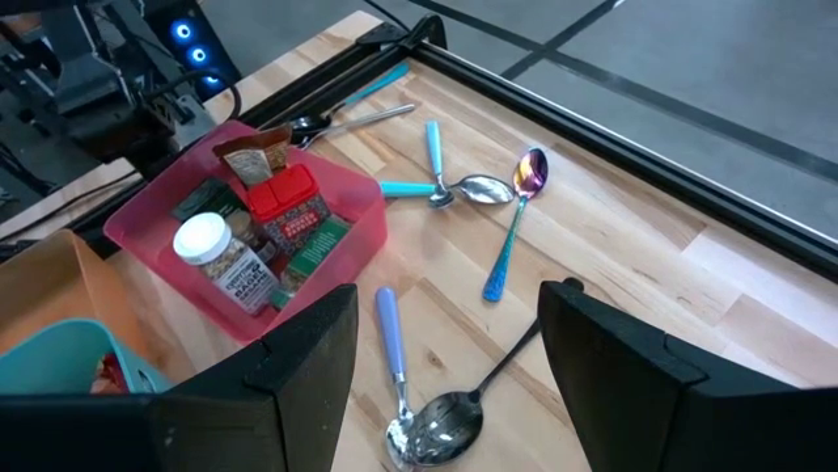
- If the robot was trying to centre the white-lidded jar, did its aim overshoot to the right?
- yes
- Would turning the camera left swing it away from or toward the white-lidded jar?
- toward
